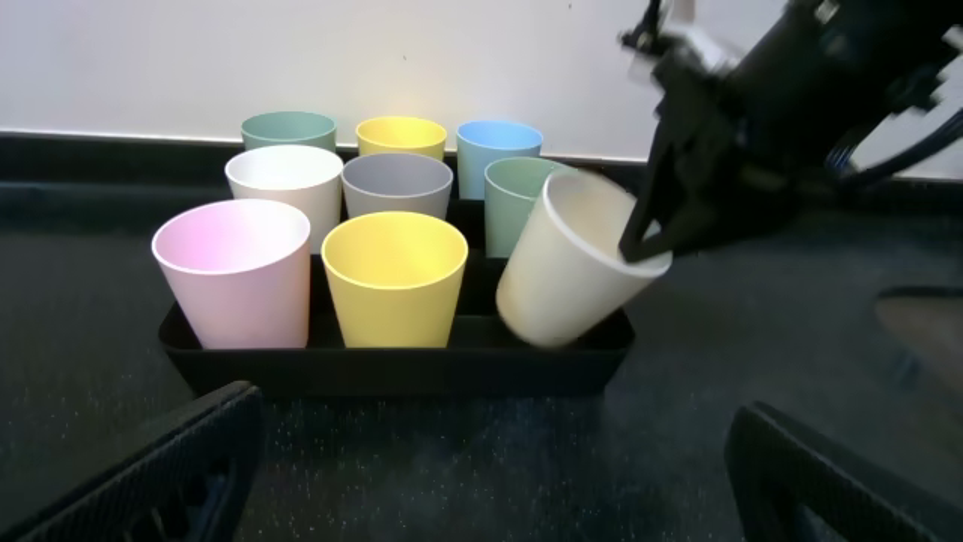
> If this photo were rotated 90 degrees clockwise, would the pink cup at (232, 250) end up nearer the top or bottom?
top
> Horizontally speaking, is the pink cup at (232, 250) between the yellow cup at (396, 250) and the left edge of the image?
yes
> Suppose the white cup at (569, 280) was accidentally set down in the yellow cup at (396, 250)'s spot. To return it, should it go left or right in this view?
right
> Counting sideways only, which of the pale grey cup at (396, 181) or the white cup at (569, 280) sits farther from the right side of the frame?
the pale grey cup
